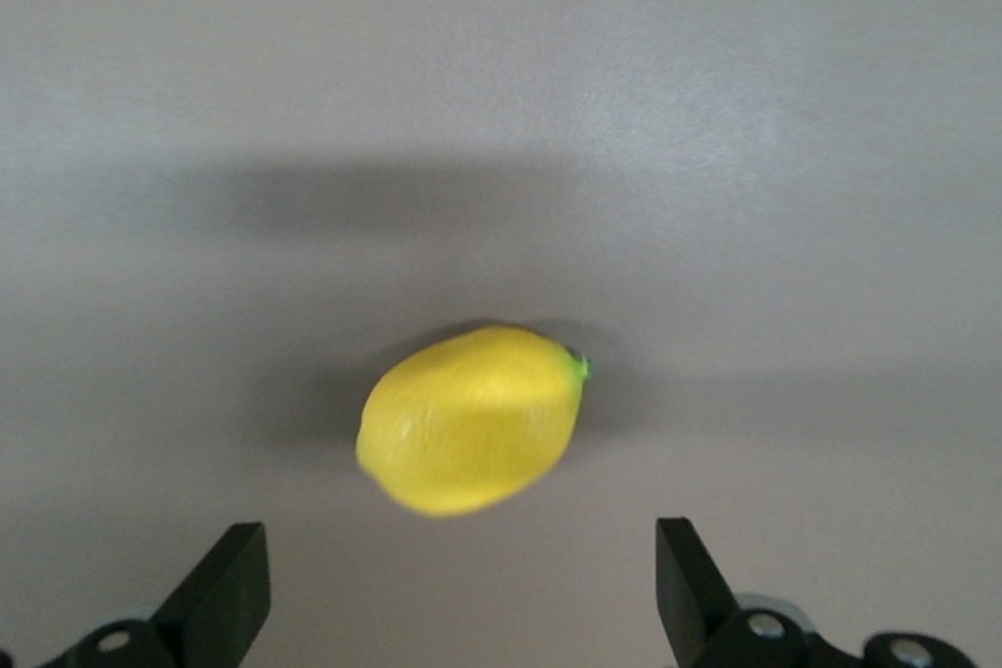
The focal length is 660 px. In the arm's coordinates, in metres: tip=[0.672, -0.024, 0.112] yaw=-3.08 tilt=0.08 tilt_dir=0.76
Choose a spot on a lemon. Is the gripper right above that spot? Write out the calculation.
Lemon: at (471, 418)
Spot straight below the gripper: (486, 423)
Error right in the image ≈ -0.005 m
Error up in the image ≈ 0.002 m
Image right, in the arm's axes = (cos(yaw), sin(yaw)) = (cos(-3.08), sin(-3.08)) = (-0.998, -0.062)
Image up, in the arm's axes = (-sin(yaw), cos(yaw)) = (0.062, -0.998)
Move = error right × image right + error up × image up = -0.005 × (-0.998, -0.062) + 0.002 × (0.062, -0.998) = (0.005, -0.002) m
Goal = tip + move = (0.672, -0.024) + (0.005, -0.002) = (0.677, -0.026) m
Length of the move = √(0.005² + (-0.002)²) = 0.005 m
Lined up (within 0.02 m)? 0.005 < 0.02, so yes
